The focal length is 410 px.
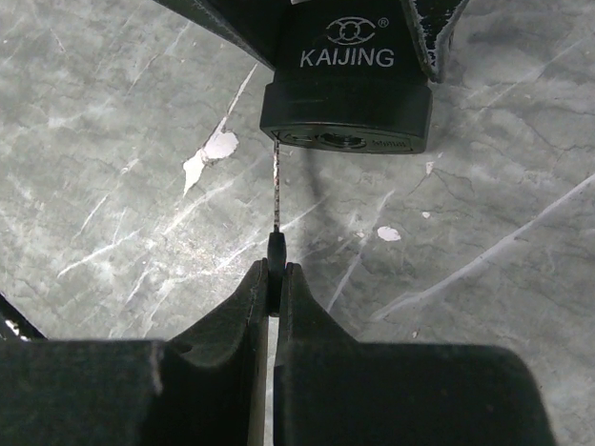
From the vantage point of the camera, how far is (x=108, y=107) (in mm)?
196

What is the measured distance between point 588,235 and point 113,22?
0.219m

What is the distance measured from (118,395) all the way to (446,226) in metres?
0.137

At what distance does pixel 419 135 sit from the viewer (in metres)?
0.133

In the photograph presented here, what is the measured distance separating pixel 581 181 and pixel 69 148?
219mm

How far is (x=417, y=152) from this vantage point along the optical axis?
0.480 feet

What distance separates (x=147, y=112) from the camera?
0.189 m

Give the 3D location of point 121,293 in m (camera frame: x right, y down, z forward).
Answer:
(-0.082, 0.033, 0.191)

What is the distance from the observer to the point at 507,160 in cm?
14.5

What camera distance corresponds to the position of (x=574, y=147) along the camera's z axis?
13.9cm

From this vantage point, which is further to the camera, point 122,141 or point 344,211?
point 122,141

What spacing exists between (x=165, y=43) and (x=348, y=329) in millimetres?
149

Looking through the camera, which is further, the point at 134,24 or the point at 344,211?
the point at 134,24

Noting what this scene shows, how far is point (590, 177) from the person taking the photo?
0.450 feet

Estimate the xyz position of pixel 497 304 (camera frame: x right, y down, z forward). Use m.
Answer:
(0.070, 0.028, 0.144)

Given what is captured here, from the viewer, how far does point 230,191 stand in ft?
0.577

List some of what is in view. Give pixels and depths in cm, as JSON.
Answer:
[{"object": "padlock", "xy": [347, 89], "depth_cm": 13.1}, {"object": "thin key", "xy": [276, 197], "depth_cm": 16.2}]

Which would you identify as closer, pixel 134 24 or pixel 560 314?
pixel 560 314
